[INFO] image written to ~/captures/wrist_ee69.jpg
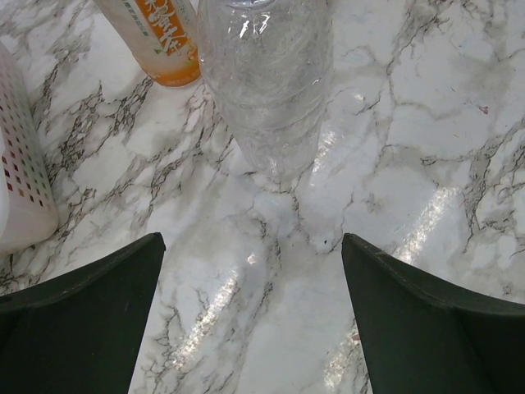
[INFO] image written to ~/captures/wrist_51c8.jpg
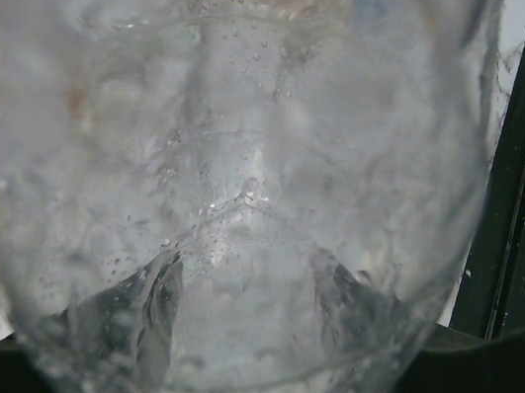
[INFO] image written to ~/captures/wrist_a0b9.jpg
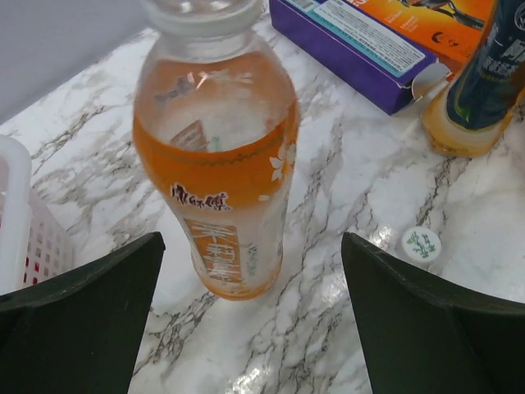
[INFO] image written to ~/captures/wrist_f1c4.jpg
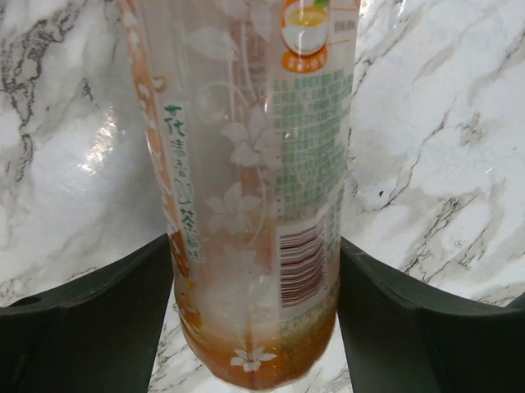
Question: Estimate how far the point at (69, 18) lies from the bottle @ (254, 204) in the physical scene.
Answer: Roughly 9.0 centimeters

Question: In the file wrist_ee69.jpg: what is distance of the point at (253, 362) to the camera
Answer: Roughly 25.5 centimeters

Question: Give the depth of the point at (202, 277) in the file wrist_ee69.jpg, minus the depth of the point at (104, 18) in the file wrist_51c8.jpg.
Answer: -8.9 centimeters

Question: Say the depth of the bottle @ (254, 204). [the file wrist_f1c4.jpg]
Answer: Roughly 8.1 centimeters

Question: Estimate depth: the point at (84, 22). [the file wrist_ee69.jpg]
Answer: Roughly 33.0 centimeters

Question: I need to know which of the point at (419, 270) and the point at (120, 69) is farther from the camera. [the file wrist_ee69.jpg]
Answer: The point at (120, 69)

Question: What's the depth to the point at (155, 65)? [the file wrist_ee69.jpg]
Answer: Roughly 26.3 centimeters

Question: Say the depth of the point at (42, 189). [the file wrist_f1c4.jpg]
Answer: Roughly 13.1 centimeters

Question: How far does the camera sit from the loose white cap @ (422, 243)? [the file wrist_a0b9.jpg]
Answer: Roughly 24.3 centimeters

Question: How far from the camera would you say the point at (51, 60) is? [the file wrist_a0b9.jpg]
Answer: Roughly 37.0 centimeters

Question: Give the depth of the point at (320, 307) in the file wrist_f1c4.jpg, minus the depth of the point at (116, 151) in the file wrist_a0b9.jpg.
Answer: -22.4 centimeters

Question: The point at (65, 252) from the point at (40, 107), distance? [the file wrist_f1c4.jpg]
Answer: Roughly 6.6 centimeters

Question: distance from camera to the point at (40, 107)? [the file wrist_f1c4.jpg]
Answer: Roughly 11.6 centimeters

